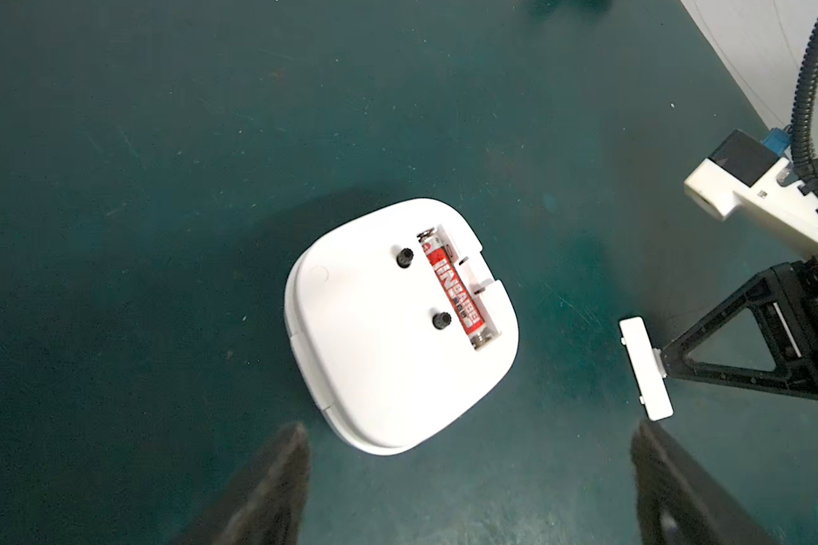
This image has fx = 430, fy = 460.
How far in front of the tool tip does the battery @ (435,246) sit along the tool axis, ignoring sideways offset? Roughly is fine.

Depth-wise, along the approach, the battery @ (435,246) lies in front of the fingers by 0.10 meters.

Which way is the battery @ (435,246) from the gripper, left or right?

Compared with the jaws, the battery @ (435,246) is off to the left.

